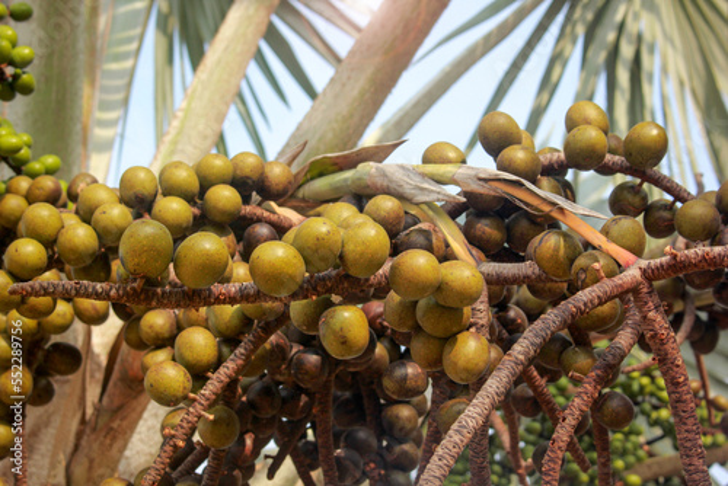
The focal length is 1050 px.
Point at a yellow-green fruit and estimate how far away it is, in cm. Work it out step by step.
Location: (277, 268)
Endpoints: (255, 249), (297, 287)
Apparent size = √((297 − 255)² + (287 − 249)²) = 57 px
Actual size ≈ 3.5 cm
Depth = focal length × actual size / apparent size = 1050 × 3.5 / 57 = 64.5 cm
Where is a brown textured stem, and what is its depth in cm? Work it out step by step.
Location: (201, 294)
Endpoints: (12, 291), (385, 283)
Apparent size = √((385 − 12)² + (291 − 283)²) = 373 px
Actual size ≈ 23.8 cm
Depth = focal length × actual size / apparent size = 1050 × 23.8 / 373 = 67.0 cm
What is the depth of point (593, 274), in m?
0.682
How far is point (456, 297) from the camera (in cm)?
66.9
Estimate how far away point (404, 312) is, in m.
0.715
